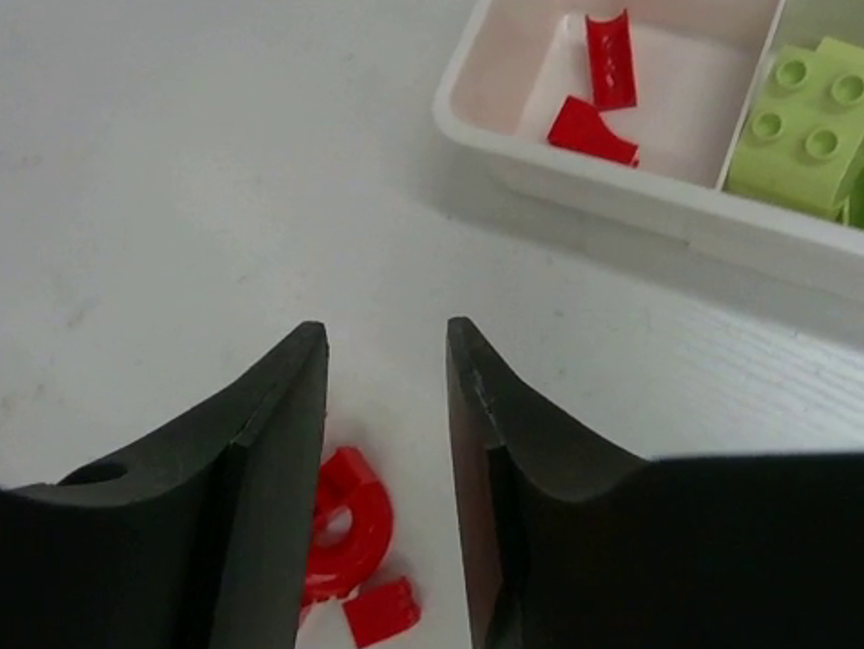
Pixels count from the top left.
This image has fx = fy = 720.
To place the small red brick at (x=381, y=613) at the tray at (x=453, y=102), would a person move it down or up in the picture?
up
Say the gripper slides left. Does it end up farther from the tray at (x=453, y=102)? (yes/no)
yes
